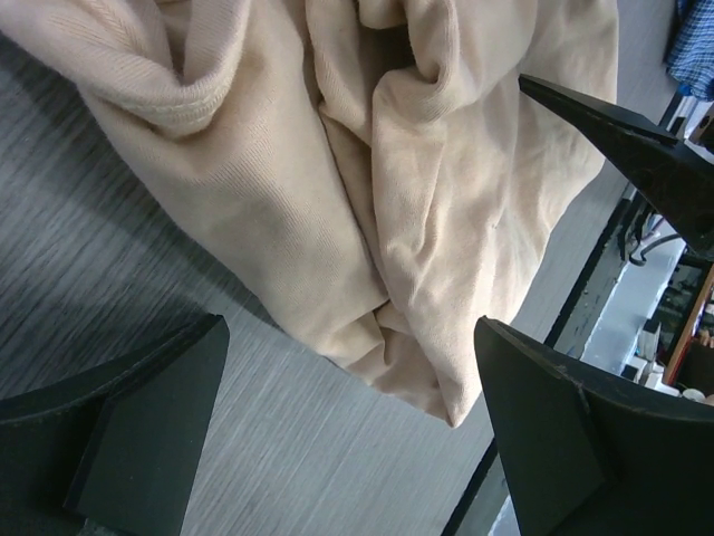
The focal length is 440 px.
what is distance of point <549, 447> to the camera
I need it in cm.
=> Estimated at 9.2 cm.
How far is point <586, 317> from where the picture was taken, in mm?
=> 536 mm from the camera.
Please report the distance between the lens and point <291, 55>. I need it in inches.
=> Around 4.1 in.
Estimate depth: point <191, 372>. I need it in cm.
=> Maybe 11.9 cm.
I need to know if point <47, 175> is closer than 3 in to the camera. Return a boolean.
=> False
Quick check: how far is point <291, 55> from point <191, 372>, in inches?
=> Estimated: 3.4 in.
